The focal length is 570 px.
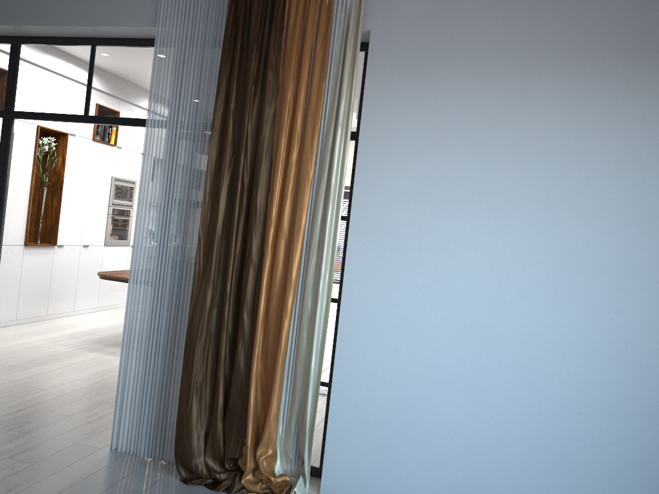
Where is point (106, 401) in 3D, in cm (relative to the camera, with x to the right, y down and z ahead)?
(-175, 133, 449)

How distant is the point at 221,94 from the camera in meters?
3.37

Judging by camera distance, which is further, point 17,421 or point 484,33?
point 17,421

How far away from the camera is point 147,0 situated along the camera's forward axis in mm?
3684

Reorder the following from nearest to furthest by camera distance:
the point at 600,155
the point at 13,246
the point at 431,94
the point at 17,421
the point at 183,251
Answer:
the point at 600,155
the point at 431,94
the point at 183,251
the point at 17,421
the point at 13,246

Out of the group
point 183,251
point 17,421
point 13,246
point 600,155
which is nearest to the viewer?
point 600,155

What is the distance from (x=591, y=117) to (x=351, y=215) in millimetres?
1371

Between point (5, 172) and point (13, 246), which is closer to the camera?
point (5, 172)

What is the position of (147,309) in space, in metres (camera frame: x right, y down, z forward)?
(-1.14, 0.48, 3.57)

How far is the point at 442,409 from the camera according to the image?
3126 millimetres

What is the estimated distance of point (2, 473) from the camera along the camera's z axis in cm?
314

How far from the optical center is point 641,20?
2.91 meters

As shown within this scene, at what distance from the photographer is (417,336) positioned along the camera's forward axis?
10.4 ft

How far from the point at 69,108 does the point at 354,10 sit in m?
2.20

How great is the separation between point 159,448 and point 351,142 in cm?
223

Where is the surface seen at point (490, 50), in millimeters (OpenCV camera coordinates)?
(878, -989, 3107)

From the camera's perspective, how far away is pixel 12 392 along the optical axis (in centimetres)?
446

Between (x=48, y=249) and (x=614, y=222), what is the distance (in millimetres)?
6544

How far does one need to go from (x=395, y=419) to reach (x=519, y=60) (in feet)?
6.81

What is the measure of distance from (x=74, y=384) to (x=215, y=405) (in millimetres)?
2153

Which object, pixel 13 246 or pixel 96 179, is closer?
pixel 13 246

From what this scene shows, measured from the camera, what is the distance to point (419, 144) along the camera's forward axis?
3197mm

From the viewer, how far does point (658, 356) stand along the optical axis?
2.85 m
